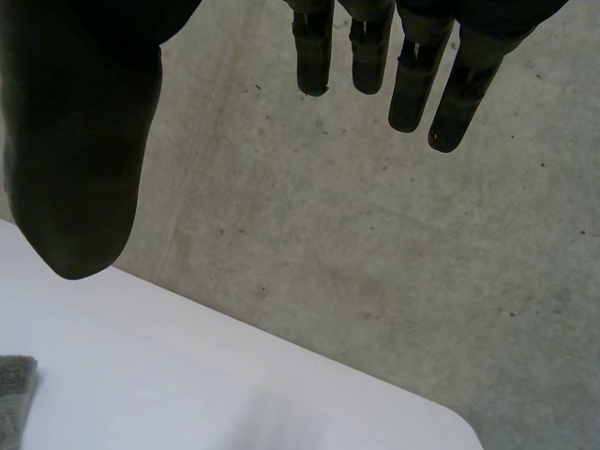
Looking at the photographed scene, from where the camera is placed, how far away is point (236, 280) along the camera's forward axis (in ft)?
2.343

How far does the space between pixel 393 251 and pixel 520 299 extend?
23.7 cm

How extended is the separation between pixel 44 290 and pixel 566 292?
0.888 metres

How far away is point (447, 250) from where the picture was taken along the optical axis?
65.2 centimetres

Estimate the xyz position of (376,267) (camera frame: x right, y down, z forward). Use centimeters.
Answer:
(14.5, 8.3, 67.4)

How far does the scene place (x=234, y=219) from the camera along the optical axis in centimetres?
69.9

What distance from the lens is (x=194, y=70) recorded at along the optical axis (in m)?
0.670

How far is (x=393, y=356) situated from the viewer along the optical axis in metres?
0.692

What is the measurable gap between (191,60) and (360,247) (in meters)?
0.457

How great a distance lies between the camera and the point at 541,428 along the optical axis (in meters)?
0.670

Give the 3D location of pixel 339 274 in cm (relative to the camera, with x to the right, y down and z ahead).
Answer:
(8.0, 9.7, 68.5)

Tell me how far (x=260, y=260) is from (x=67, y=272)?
41.4cm

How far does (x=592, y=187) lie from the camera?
23.76 inches

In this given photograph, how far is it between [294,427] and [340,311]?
0.233 m

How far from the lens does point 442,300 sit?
2.182ft

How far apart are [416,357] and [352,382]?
0.432 feet

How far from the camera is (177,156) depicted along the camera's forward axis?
0.697 meters

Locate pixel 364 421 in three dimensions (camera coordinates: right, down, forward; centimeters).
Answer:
(10.5, 30.9, 56.8)
